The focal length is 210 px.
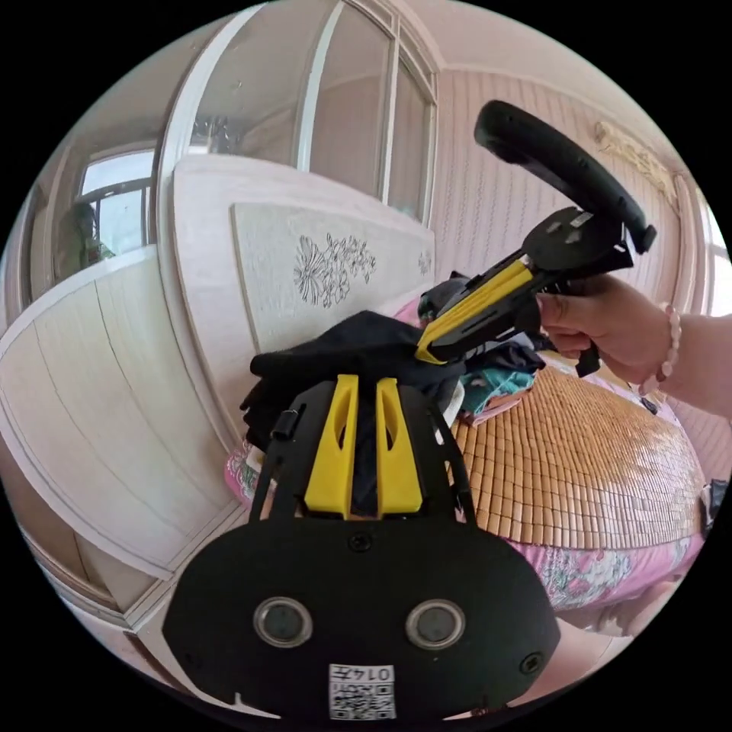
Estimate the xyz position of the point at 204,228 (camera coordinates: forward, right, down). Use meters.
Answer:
(0.285, -0.318, -0.281)

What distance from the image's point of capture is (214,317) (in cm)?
36.8

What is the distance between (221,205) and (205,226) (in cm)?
5.8

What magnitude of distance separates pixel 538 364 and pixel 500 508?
37.9cm

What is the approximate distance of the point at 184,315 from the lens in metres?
0.401

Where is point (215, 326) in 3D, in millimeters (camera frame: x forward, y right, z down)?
(375, -318, -97)

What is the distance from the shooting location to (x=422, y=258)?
152.2 cm

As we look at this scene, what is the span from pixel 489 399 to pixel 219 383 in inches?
25.90

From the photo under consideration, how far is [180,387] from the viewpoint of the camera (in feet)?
1.520

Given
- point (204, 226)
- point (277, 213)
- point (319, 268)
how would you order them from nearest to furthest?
1. point (204, 226)
2. point (277, 213)
3. point (319, 268)

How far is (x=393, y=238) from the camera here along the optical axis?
3.315 feet

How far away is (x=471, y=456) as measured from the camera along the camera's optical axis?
1.595ft

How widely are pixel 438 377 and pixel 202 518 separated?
3.362ft

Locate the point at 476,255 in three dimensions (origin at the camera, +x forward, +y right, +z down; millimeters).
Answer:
(1855, 1119, -1218)

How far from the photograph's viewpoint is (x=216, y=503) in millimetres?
660

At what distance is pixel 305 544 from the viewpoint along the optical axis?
4.5cm

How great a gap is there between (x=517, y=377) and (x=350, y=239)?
0.717 meters

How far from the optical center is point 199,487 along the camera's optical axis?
56.8 centimetres

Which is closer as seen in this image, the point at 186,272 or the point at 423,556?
the point at 423,556

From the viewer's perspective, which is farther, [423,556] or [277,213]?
[277,213]

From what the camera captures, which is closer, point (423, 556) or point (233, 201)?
point (423, 556)

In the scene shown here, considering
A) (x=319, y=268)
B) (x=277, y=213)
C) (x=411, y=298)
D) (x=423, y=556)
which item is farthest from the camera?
(x=411, y=298)

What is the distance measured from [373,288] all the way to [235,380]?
2.304 ft
